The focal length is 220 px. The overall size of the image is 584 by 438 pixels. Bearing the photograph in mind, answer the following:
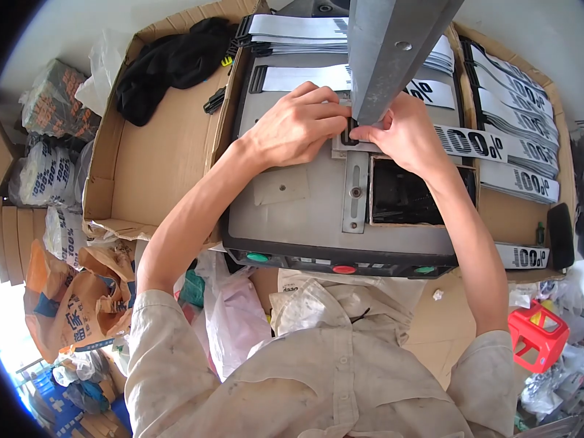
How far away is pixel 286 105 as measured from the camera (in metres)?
0.24

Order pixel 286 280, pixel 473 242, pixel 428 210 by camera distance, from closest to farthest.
pixel 473 242, pixel 428 210, pixel 286 280

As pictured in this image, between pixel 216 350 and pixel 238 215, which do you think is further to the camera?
pixel 216 350

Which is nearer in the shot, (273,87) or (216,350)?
(273,87)

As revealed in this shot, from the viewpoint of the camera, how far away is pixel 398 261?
0.32 m

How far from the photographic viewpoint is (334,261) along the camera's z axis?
343 mm

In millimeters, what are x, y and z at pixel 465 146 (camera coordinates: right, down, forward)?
(274, -118, 263)

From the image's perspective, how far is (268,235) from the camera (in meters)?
0.32

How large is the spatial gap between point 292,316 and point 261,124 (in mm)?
381

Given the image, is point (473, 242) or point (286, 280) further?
point (286, 280)

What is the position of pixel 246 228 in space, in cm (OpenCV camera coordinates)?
(-6.7, 1.4, 32.6)

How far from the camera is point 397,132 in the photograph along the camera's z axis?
8.52 inches

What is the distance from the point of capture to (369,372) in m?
0.26

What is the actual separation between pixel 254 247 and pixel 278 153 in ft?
0.51

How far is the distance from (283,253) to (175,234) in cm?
16.9

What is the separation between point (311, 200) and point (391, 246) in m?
0.13

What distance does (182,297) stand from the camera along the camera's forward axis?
101.4 centimetres

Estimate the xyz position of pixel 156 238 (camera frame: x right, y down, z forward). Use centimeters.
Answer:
(-18.9, 2.7, 26.8)

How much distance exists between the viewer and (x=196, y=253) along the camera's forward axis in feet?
0.99

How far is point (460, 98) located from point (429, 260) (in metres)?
0.30

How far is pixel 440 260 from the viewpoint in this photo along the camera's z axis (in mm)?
291

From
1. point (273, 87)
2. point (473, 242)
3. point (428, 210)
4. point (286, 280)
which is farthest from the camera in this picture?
point (286, 280)

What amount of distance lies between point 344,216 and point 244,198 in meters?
0.14
